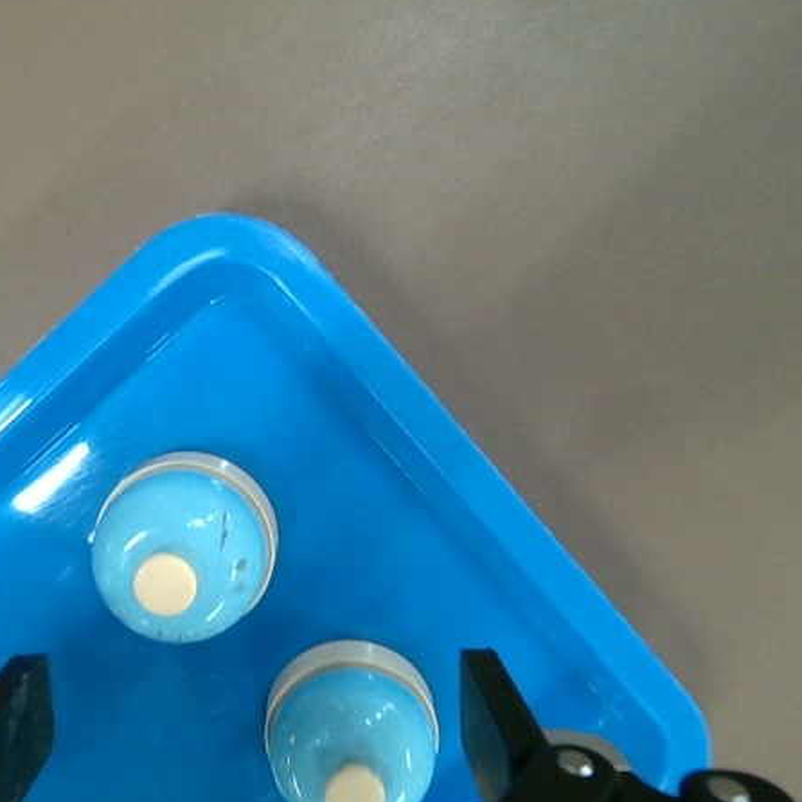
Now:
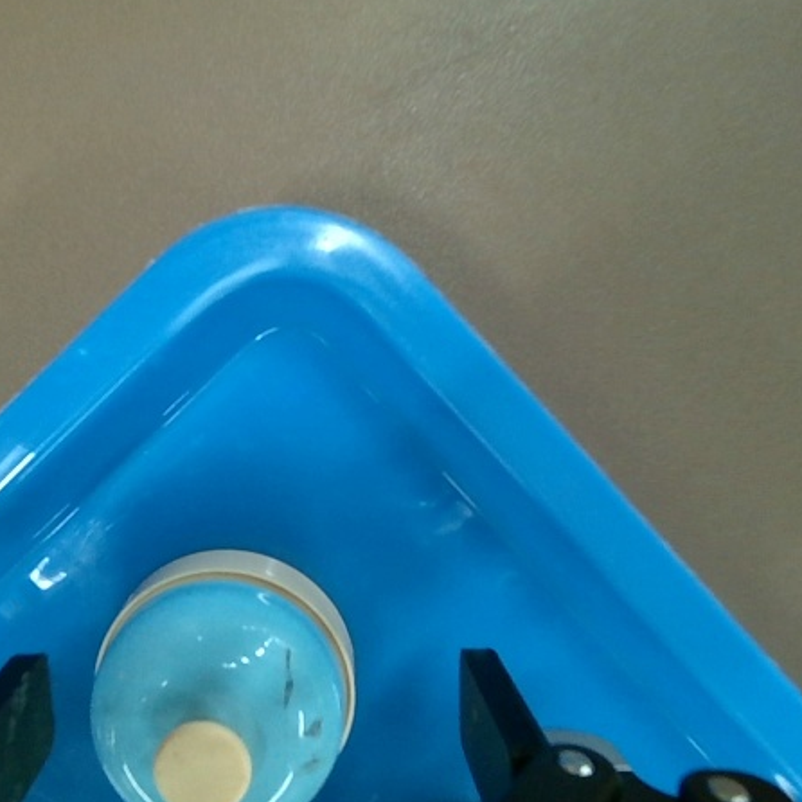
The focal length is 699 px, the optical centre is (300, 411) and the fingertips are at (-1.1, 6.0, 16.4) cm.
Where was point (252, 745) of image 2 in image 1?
[198, 570]
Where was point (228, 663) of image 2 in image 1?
[186, 521]
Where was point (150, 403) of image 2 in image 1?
[134, 347]
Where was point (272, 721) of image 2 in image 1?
[212, 558]
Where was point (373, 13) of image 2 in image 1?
[300, 69]
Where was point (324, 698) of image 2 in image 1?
[249, 547]
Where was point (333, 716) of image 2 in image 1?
[255, 559]
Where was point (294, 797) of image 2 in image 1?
[226, 615]
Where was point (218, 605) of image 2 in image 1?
[181, 485]
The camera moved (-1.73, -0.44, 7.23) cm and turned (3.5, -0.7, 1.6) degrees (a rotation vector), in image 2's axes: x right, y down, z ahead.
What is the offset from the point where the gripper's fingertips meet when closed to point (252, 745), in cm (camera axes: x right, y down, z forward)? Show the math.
Same point in image 1: (198, 570)
Lens distortion: small
Corrected for the turn = (198, 570) rotated by (-3.5, 0.7, -1.6) degrees = (210, 618)
Parallax in y = 618 − 745 = -127 px
Pixels from centre = 618 − 411 = 207 px
Depth = (focal length × move down − pixels from centre × move ahead) / parallax = (699 × (-0.44) − 207 × 7.23) / (-127) = (-307.56 − 1496.61) / (-127) = -1804.17 / (-127) = 14.2 cm
Right of the camera = (x − centre x) × depth / focal length = (252 − 300) × 14.2 / 699 = -1.0 cm
Down from the camera = (y − centre y) × depth / focal length = (745 − 411) × 14.2 / 699 = 6.8 cm
From the fingertips = (right, down, depth) − fingertips = (-1.0, 6.8, 14.2) − (-1.1, 6.0, 16.4) = (0.1, 0.8, -2.2) cm
If I closed now, would that point be between the fingertips? yes
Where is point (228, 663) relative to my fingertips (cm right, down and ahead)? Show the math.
Same point in image 1: (186, 521)
Lens distortion: small
Corrected for the turn = (186, 521) rotated by (-3.5, 0.7, -1.6) degrees = (197, 568)
Parallax in y = 568 − 663 = -95 px
Pixels from centre = 568 − 411 = 157 px
Depth = (focal length × move down − pixels from centre × move ahead) / parallax = (699 × (-0.44) − 157 × 7.23) / (-95) = (-307.56 − 1135.11) / (-95) = -1442.67 / (-95) = 15.2 cm
Right of the camera = (x − centre x) × depth / focal length = (228 − 300) × 15.2 / 699 = -1.6 cm
Down from the camera = (y − centre y) × depth / focal length = (663 − 411) × 15.2 / 699 = 5.5 cm
From the fingertips = (right, down, depth) − fingertips = (-1.6, 5.5, 15.2) − (-1.1, 6.0, 16.4) = (-0.5, -0.5, -1.2) cm
If I closed now, would that point be between the fingertips? yes
